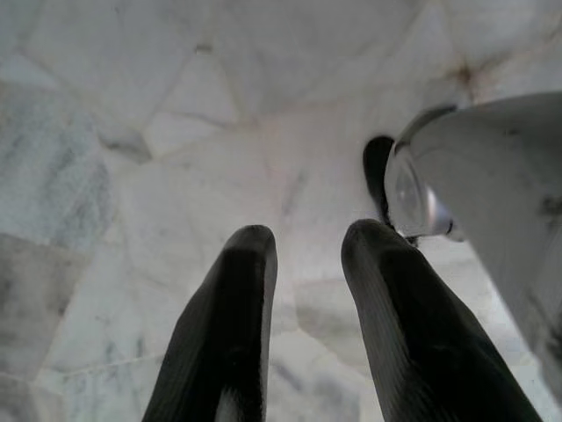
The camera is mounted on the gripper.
Input: Camera-to-floor at (132, 132) range, in mm? Return JSON.
Output: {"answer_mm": 717}
Input: Looking at this photo, would you say the spot at (25, 348) is nearer to the camera than the spot at (435, 81)? Return JSON.
Output: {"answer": false}
Input: Is the gap between the camera and the spot at (253, 61) smaller than 300 mm? Return JSON.
Output: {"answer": false}
